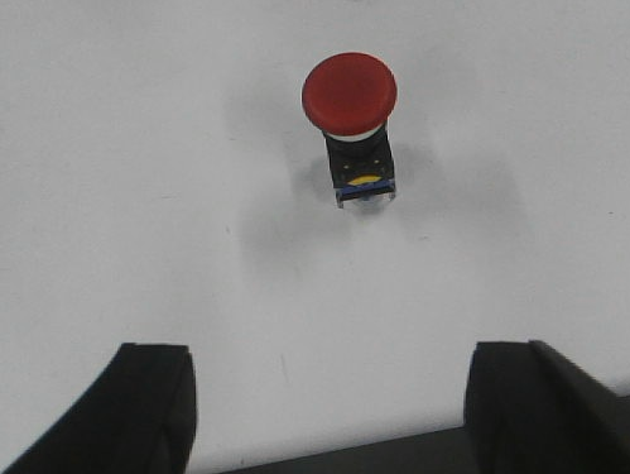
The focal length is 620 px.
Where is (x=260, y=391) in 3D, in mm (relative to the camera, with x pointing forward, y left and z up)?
(284, 24, -69)

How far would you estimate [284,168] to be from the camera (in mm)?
324

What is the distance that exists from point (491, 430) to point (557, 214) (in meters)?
0.225

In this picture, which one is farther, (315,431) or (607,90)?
(607,90)

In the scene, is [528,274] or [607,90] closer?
[528,274]

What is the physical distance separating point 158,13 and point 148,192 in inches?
4.60

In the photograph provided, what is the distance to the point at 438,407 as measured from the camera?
10.73 inches

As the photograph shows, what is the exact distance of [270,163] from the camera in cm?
32.6

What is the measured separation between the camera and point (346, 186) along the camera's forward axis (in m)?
0.283

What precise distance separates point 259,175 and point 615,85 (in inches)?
7.50

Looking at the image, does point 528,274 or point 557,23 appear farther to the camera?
point 557,23

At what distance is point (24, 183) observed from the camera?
1.100 feet

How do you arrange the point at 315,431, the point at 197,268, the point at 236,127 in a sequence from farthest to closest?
the point at 236,127, the point at 197,268, the point at 315,431

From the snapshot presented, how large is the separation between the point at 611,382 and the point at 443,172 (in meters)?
0.122

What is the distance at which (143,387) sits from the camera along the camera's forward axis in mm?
96

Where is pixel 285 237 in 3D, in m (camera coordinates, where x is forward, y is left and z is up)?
(0.310, 0.014, 0.000)

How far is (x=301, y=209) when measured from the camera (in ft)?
1.033

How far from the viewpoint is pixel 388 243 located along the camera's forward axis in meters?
0.303

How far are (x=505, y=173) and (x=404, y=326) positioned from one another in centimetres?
9.3

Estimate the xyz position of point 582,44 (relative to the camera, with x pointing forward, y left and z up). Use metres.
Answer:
(0.331, -0.144, 0.103)

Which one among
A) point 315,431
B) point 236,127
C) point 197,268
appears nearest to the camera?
point 315,431

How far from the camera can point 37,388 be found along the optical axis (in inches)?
11.60

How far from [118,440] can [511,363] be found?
2.37 inches
